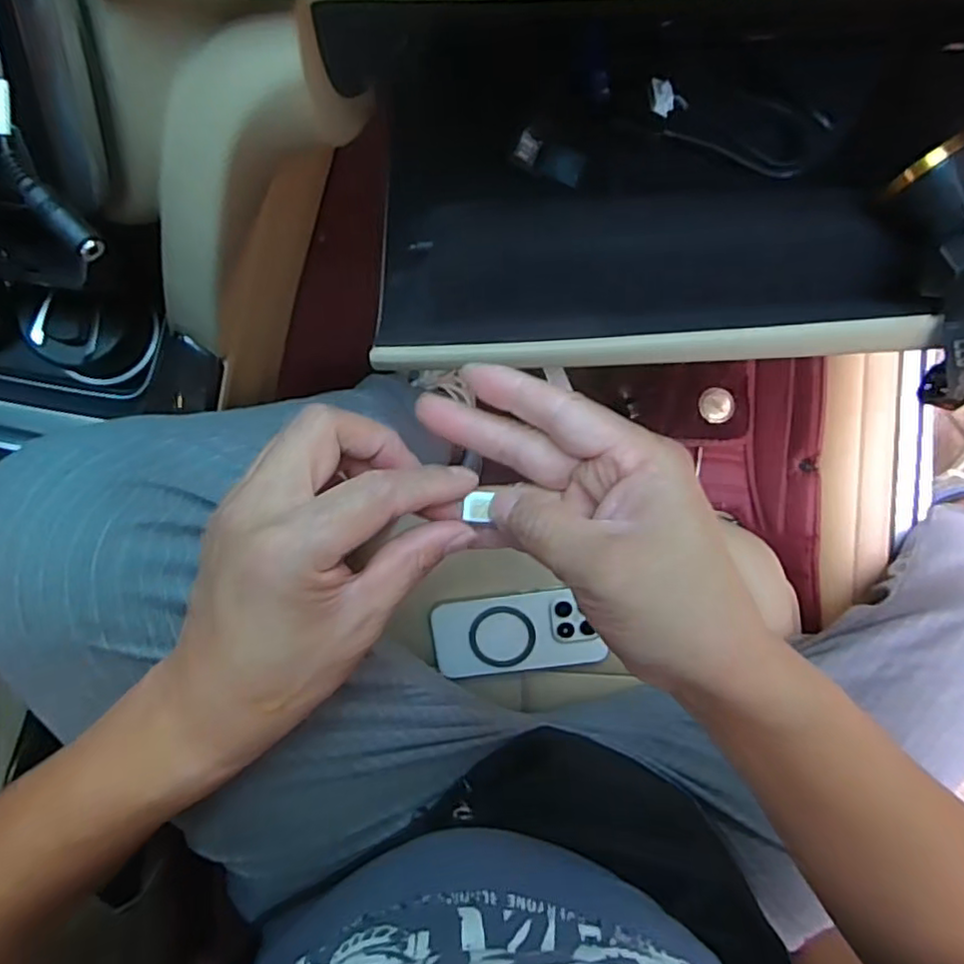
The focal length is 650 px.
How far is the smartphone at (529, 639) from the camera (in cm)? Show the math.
Edge pixels: (435, 661), (602, 640)
Real span parallel to the image plane ≈ 14.5 cm
Span in the image = sqrt((602 - 435)^2 + (661 - 640)^2) = 168 px
Distance = focal length * real span / span in the image = 650 * 14.5 / 168 = 56.1 cm
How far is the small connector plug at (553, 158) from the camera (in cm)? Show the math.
Edge pixels: (515, 144), (582, 175)
Real span parallel to the image plane ≈ 4.5 cm
Span in the image = sqrt((582 - 515)^2 + (175 - 144)^2) = 74 px
Distance = focal length * real span / span in the image = 650 * 4.5 / 74 = 39.5 cm
